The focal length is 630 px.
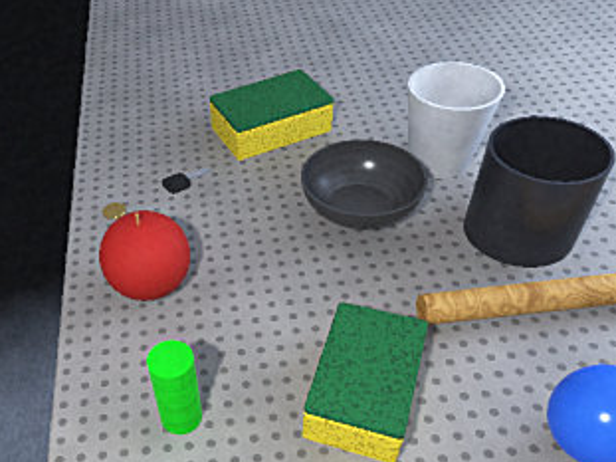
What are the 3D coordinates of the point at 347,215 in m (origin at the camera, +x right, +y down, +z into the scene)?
(0.032, -0.012, 0.560)

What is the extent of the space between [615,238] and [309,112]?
1.001ft

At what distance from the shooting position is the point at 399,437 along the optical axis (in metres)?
0.40

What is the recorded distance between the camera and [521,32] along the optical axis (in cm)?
88.7

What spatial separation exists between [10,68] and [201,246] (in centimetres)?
186.6

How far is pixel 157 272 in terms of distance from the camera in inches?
19.08

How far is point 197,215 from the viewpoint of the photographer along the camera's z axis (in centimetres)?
61.0

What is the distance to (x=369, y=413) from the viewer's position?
41.0 cm

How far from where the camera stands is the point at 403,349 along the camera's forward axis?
450 mm

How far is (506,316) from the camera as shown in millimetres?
520

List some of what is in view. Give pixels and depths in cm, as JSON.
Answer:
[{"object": "cylinder", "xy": [175, 385], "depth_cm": 39.0}, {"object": "bowl", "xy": [363, 183], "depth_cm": 64.5}]

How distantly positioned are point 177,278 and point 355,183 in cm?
22.3

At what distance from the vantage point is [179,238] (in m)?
0.50

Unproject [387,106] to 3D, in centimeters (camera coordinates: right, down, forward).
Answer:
(8.4, -13.7, 75.8)
